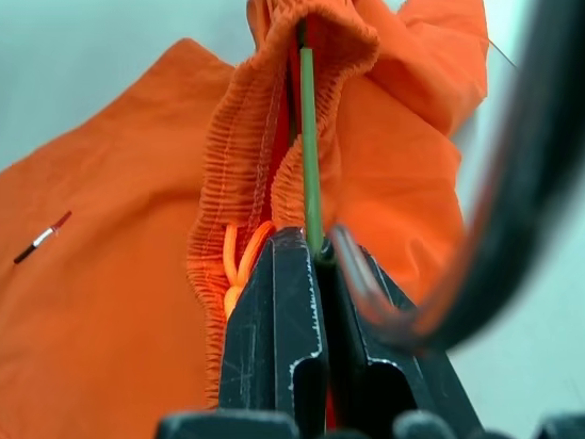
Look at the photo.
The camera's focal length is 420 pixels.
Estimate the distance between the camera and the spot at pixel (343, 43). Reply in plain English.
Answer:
About 12.1 centimeters.
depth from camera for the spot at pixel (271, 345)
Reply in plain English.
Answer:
It's 6.2 centimeters away.
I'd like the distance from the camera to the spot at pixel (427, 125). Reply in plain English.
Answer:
I'd say 20.0 centimeters.
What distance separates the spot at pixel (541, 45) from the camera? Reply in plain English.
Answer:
Around 5.9 centimeters.
